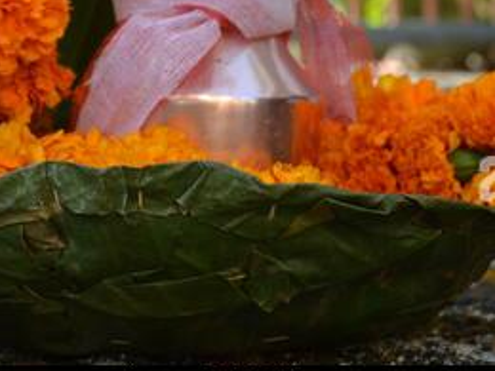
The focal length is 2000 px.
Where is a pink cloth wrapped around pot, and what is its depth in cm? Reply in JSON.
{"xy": [195, 31], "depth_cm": 100.5}
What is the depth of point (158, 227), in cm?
85.3
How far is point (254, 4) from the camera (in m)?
1.023
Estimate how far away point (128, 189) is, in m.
0.853
